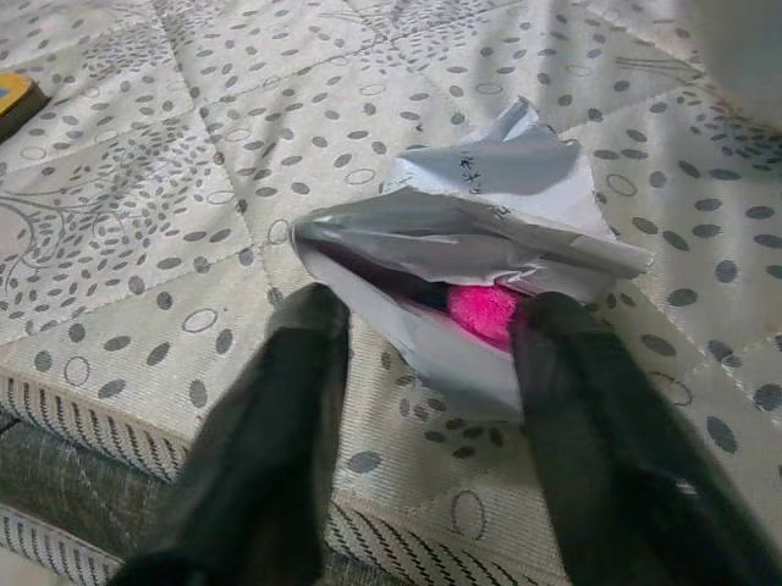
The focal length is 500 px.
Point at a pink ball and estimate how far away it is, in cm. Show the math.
Location: (484, 310)
Edges: (476, 333), (486, 287)
Apparent size = sqrt((486 - 476)**2 + (333 - 287)**2) = 47 px
Actual size ~ 1.2 cm
Distance = focal length * actual size / apparent size = 500 * 1.2 / 47 = 12.8 cm
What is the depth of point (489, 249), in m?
0.12
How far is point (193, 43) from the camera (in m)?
0.27
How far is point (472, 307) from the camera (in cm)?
11.7
